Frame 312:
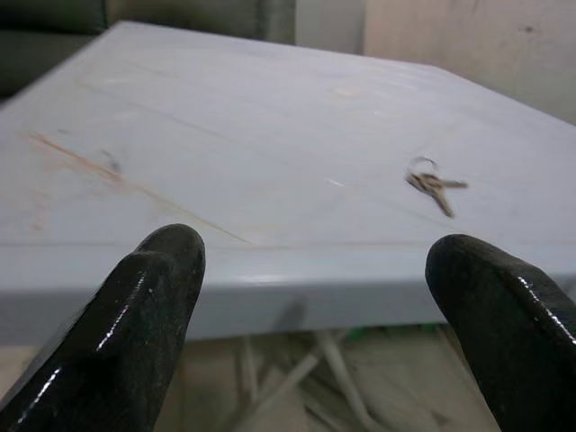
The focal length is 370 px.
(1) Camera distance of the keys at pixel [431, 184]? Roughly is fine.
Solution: 332 millimeters or so.
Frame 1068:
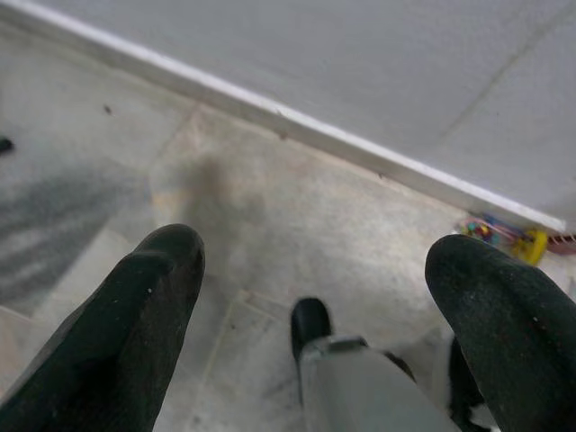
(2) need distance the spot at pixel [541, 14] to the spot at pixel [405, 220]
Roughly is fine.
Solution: Approximately 432 millimeters.
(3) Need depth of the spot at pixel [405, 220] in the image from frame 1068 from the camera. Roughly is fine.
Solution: 681 millimeters from the camera.
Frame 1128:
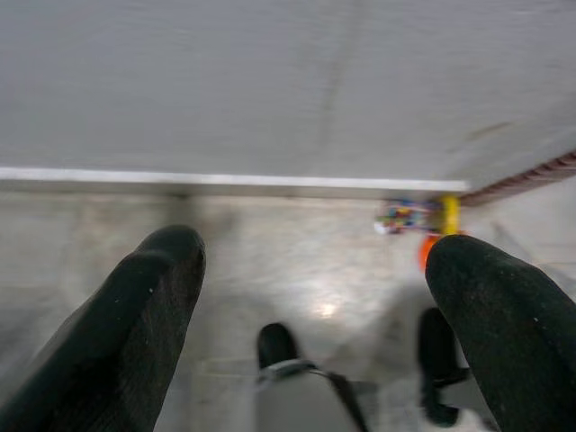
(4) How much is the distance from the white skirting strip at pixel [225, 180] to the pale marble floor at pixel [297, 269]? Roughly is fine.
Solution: Looks like 209 millimeters.
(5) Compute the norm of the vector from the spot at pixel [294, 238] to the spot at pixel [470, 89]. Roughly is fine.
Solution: Approximately 418 millimeters.
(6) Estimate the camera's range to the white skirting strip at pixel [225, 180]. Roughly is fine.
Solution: That's 601 millimeters.
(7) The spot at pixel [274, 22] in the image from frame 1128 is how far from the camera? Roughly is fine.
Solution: Close to 239 millimeters.
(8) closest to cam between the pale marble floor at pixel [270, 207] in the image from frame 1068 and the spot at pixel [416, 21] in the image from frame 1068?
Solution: I'd say the spot at pixel [416, 21] in the image from frame 1068.
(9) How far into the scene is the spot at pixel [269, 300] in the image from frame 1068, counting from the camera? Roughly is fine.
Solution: 656 millimeters, roughly.
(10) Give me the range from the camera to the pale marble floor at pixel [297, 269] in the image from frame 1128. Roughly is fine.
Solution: About 672 millimeters.
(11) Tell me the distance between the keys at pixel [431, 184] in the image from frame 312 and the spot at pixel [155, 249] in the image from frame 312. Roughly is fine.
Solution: roughly 298 millimeters
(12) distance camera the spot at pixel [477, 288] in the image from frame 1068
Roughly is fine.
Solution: Its depth is about 80 millimeters.
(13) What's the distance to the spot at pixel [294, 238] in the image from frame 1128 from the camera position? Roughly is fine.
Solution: 680 millimeters, roughly.
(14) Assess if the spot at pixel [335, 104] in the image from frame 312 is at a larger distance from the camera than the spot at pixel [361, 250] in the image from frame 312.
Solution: Yes
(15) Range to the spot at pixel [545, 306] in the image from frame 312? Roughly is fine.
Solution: Somewhere near 65 millimeters.
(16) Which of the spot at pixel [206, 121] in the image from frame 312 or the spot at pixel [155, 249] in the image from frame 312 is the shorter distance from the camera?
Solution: Looks like the spot at pixel [155, 249] in the image from frame 312.
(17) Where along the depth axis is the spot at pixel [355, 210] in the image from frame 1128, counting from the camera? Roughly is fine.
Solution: Roughly 691 millimeters.
